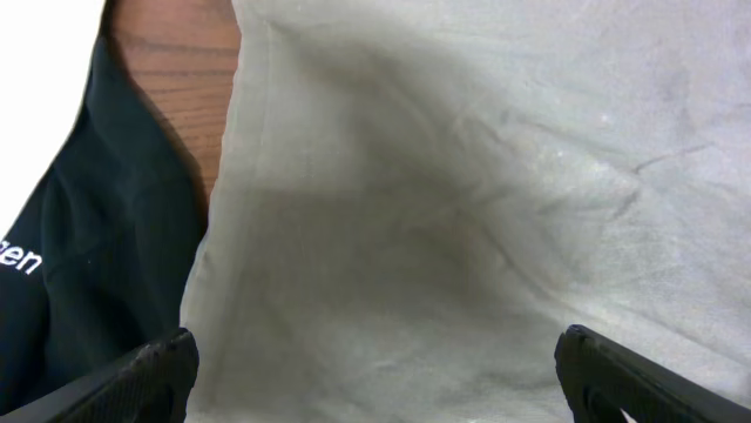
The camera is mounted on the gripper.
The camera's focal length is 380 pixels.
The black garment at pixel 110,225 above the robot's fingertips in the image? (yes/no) Yes
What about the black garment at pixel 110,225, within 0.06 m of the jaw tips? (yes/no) No
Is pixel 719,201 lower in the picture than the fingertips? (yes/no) No
